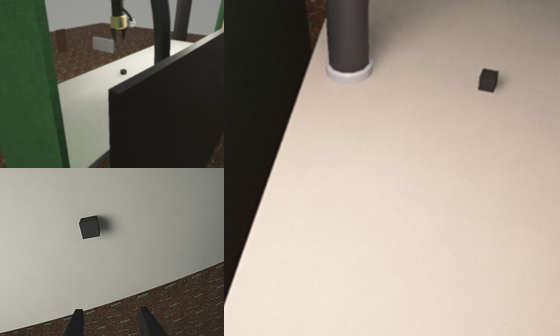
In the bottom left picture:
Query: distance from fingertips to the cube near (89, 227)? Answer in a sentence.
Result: The gap between the jaw tips and the cube near (89, 227) is about 184 millimeters.
